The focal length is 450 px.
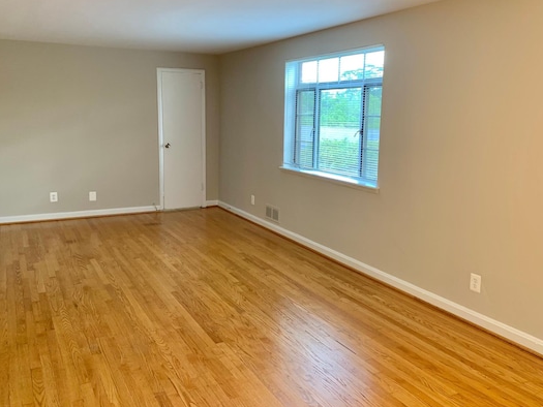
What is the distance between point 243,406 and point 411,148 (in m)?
2.27

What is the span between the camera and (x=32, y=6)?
359cm

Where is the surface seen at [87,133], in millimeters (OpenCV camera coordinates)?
(-2422, -921, 5993)

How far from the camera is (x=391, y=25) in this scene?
361cm

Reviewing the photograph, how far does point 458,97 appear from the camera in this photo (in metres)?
3.12

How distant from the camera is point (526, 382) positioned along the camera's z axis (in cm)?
247

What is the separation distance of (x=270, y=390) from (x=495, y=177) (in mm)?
1942

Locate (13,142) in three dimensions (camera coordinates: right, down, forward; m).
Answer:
(-3.16, -0.76, 5.62)

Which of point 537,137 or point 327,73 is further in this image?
point 327,73

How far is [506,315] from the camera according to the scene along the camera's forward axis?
116 inches

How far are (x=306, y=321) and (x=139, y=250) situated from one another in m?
2.28

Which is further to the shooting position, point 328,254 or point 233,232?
point 233,232

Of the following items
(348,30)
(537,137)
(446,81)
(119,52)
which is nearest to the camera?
(537,137)

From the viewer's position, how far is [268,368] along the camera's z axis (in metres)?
2.62

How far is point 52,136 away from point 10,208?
1022 millimetres

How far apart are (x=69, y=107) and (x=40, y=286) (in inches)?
114

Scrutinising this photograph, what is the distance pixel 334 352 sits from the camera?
2798 millimetres

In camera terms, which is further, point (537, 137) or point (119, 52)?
point (119, 52)

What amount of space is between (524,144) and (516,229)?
1.78 feet

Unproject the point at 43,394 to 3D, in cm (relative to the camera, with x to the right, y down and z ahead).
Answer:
(-115, 96, 236)

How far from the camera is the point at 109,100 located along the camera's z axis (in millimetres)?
6042

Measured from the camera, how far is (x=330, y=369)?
2.61 m

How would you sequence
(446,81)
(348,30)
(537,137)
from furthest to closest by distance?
1. (348,30)
2. (446,81)
3. (537,137)
